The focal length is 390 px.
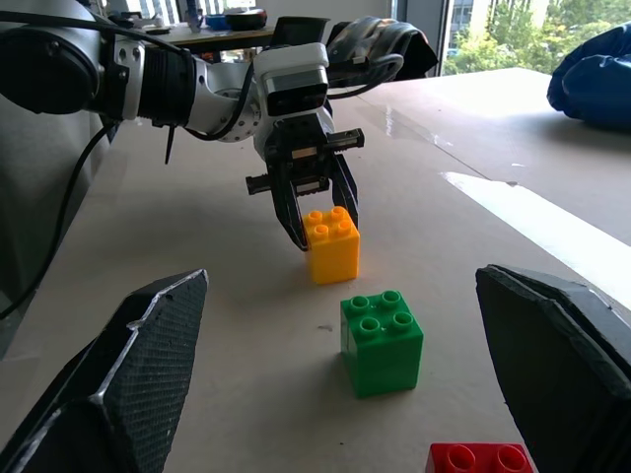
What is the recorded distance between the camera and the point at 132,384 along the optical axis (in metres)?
0.06

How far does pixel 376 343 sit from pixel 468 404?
0.183 feet

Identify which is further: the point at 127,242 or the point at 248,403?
the point at 127,242

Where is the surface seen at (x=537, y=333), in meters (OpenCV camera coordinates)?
(0.043, 0.018, 0.073)

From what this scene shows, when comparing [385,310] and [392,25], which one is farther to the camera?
[392,25]

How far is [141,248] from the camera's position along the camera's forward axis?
1.014ft

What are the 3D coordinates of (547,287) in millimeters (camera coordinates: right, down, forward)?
(47, 10, 77)

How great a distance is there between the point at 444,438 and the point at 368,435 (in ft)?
0.11

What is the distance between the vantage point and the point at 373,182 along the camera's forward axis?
1.264 ft

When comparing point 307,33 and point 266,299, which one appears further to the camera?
point 307,33

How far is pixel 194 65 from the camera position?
1.049ft

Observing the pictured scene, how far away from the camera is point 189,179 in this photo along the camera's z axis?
1.355 feet

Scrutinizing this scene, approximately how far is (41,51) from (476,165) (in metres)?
0.39

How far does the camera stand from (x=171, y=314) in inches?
3.08

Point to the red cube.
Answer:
(480,459)

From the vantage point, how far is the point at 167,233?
12.81 inches

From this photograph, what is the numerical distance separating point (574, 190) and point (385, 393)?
0.29 meters

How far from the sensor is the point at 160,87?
1.010 feet
